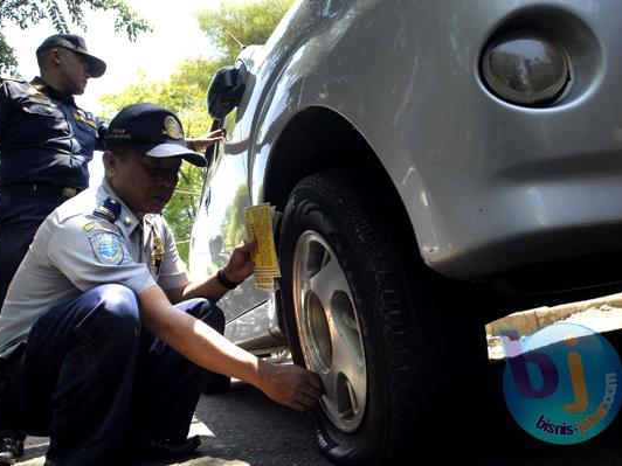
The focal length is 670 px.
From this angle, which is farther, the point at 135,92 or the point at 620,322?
the point at 135,92

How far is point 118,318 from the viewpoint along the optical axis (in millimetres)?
1765

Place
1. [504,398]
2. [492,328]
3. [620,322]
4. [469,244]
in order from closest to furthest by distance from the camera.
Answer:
1. [469,244]
2. [504,398]
3. [620,322]
4. [492,328]

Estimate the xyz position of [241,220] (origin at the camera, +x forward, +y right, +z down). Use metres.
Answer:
(2.40, -0.25, -0.05)

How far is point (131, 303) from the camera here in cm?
180

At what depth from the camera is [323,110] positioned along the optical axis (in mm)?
1616

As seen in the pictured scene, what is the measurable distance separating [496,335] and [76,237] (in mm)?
3513

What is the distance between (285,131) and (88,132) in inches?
58.0

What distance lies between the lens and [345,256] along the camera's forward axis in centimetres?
151

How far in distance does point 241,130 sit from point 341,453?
1.16m

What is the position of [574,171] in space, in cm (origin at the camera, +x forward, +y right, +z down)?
(114, 44, -10)

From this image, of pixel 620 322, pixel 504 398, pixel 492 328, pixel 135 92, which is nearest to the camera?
pixel 504 398

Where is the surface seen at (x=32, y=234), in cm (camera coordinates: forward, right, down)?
(261, -110, 0)

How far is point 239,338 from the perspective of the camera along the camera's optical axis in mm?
2635

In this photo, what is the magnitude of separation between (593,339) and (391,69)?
103cm

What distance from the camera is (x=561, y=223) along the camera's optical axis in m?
1.11

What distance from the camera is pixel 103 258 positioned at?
5.99ft

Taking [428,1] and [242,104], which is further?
[242,104]

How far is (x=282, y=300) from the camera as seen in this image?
1954 millimetres

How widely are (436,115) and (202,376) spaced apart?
4.26ft

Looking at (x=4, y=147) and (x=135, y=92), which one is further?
(x=135, y=92)

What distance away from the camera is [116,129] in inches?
80.1

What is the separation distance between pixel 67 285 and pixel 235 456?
72 cm
